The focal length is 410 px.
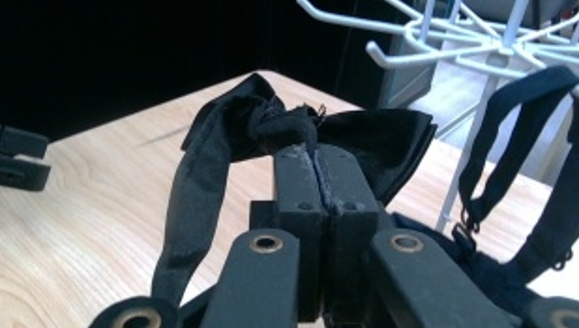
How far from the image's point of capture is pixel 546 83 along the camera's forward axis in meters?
0.149

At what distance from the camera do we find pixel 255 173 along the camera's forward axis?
43.8 cm

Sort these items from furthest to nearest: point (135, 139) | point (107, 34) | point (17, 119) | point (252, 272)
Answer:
point (107, 34) > point (17, 119) > point (135, 139) > point (252, 272)

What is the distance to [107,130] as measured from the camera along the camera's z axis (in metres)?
0.490

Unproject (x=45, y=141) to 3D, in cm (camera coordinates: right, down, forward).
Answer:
(-24.4, -2.2, 39.8)

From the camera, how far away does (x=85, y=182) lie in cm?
40.6

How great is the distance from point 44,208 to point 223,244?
6.88 inches

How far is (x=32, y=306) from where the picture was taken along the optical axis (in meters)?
0.288

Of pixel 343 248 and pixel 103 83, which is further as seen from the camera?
pixel 103 83

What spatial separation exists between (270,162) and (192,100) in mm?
183

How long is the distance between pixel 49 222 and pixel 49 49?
0.820 metres

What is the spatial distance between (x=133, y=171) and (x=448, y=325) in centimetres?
41.7

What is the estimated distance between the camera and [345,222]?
7.8 centimetres

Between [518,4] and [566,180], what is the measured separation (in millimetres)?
86

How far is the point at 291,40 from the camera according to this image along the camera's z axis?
4.932 feet

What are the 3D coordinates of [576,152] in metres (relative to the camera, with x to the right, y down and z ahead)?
(0.112, -0.004, 0.162)

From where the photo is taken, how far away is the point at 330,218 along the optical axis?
0.081 metres

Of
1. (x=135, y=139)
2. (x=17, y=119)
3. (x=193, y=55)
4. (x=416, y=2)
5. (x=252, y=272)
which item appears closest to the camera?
(x=252, y=272)

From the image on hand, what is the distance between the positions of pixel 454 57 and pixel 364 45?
1.316 metres

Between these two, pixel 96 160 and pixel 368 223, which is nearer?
pixel 368 223

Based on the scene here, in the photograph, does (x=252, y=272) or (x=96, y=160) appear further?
(x=96, y=160)

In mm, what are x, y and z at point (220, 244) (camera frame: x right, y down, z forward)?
(-60, 69, 350)

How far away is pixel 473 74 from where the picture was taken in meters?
2.453
